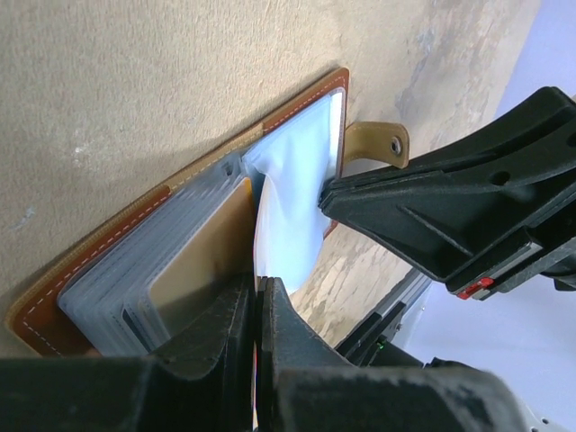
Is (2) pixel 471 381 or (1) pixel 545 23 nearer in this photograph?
(2) pixel 471 381

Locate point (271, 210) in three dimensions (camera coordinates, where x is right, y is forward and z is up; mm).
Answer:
(-7, 167, 2)

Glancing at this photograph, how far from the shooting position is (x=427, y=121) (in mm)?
316

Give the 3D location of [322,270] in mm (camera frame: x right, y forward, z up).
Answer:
(24, 272, -38)

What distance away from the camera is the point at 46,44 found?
8.3 cm

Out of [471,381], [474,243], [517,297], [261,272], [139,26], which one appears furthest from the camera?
[517,297]

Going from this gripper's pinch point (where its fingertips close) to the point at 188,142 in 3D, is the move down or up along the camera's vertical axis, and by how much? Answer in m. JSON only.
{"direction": "up", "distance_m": 0.050}

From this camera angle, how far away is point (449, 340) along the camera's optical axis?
0.740 meters

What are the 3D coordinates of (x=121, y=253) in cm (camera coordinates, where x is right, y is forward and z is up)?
(-5.0, 11.4, -1.1)

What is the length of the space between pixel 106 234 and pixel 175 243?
0.81 inches

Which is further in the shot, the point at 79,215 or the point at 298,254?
the point at 298,254

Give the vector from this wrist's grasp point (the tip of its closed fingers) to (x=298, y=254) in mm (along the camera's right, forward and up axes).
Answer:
(17, 61, 5)

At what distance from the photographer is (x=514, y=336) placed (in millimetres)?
662

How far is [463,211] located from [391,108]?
0.088 meters

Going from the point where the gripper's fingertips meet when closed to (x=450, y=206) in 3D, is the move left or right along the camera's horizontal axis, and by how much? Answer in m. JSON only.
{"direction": "right", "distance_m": 0.092}

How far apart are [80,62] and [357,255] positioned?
0.864 ft

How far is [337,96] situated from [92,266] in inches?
5.01

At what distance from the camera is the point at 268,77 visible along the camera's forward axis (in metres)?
0.145

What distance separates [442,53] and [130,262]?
0.265 meters

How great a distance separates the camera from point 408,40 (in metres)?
0.226

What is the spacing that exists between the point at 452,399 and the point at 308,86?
6.04 inches

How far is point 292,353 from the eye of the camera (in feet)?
0.251

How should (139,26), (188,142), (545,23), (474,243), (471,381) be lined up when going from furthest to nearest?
(545,23), (474,243), (188,142), (139,26), (471,381)

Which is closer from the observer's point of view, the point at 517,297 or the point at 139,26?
the point at 139,26

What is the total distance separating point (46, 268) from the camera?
0.105 metres

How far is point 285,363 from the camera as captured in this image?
0.230 feet

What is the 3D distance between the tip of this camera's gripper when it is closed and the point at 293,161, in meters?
0.056
